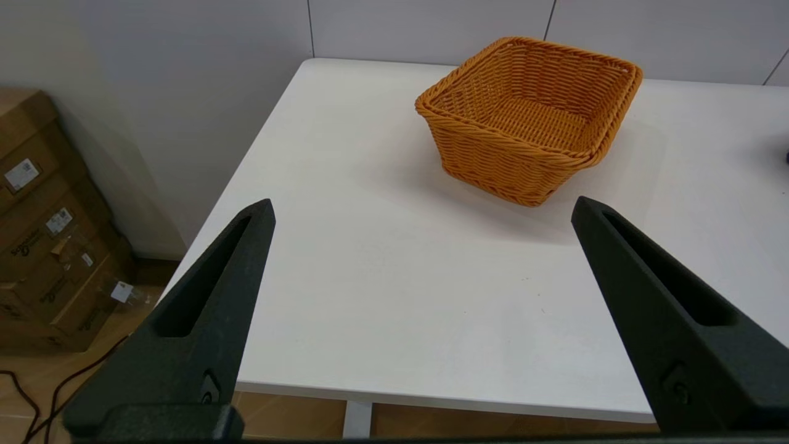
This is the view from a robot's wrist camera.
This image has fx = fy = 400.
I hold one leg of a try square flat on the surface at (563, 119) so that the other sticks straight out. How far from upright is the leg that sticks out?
3 deg
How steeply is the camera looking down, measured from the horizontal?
44 deg
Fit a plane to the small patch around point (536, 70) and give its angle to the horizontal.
79 deg
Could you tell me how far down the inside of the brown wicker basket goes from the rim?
7.8 centimetres
